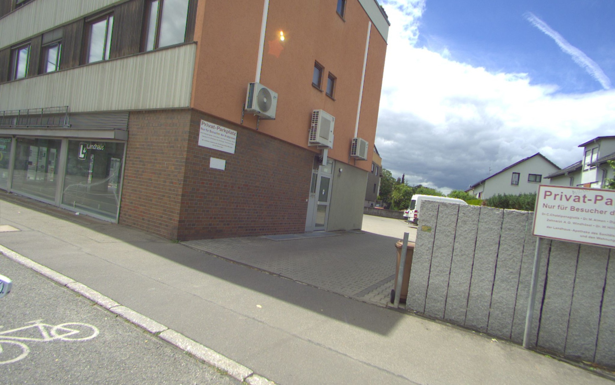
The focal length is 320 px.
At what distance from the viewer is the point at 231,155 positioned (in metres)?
8.42

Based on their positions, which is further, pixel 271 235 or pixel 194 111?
pixel 271 235

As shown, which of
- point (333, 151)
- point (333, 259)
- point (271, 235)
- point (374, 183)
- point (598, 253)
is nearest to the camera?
point (598, 253)

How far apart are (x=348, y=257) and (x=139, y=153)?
609 cm

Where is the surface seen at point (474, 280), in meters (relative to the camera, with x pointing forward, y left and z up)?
(4.21, -2.21, -1.01)

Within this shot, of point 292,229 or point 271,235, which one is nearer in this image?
point 271,235

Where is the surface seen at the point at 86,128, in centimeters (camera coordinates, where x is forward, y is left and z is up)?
(984, 692, 216)

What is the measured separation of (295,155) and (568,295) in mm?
8344

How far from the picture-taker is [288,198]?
10.8 meters

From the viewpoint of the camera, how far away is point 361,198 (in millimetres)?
16075

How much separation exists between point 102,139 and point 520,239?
10.2 meters

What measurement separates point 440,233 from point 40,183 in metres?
23.0

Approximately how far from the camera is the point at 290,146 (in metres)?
10.6

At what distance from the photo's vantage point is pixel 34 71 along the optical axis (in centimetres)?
1235

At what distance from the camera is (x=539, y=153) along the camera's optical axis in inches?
1661

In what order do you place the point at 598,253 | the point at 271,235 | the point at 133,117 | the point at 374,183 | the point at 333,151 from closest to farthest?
1. the point at 598,253
2. the point at 133,117
3. the point at 271,235
4. the point at 333,151
5. the point at 374,183

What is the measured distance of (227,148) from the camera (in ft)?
27.2

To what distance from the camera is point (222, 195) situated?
829 centimetres

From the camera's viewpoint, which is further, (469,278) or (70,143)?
(70,143)

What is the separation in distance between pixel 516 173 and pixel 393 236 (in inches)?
1458

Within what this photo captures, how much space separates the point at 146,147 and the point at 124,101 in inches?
60.7

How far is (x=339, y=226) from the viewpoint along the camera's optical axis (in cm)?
1436

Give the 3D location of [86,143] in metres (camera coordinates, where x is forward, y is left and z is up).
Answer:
(11.01, 7.77, 1.93)
